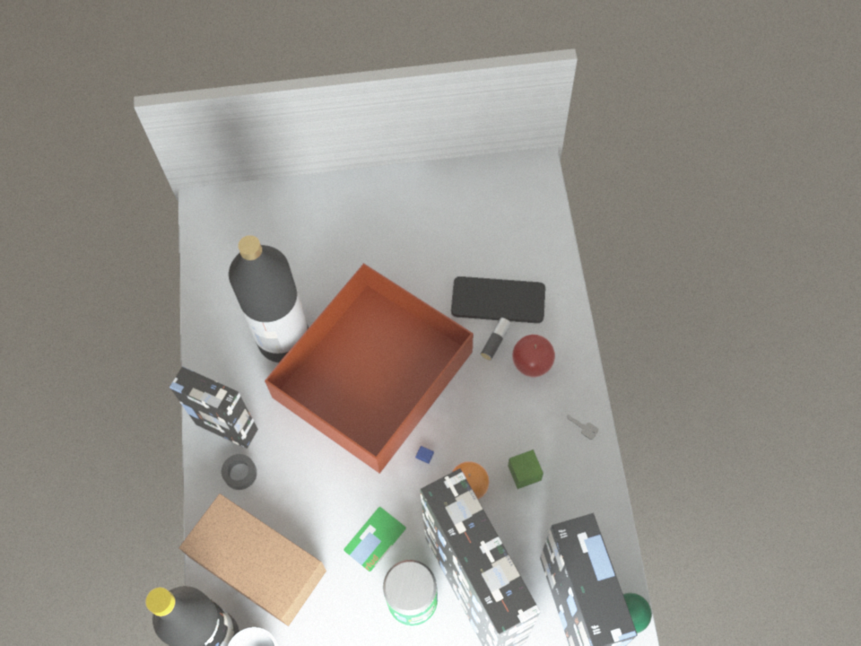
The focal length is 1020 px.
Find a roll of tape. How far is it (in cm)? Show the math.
Location: (245, 480)
Edges: (221, 471), (256, 471)
Span in the image = 256 - 221 = 35 px
Real span ~ 5.4 cm
Depth = focal length * real span / span in the image = 1020 * 5.4 / 35 = 157.4 cm
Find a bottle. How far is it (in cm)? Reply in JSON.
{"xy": [189, 618], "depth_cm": 126.6}
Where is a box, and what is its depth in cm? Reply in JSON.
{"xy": [476, 563], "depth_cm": 123.7}
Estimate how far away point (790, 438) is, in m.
2.35
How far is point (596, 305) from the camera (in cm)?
250.1
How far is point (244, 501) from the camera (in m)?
1.56
